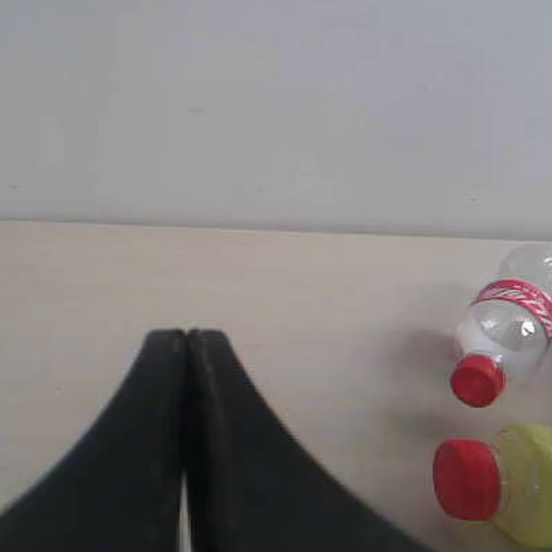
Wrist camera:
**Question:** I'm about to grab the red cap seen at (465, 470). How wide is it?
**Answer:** Looks like 36 millimetres.

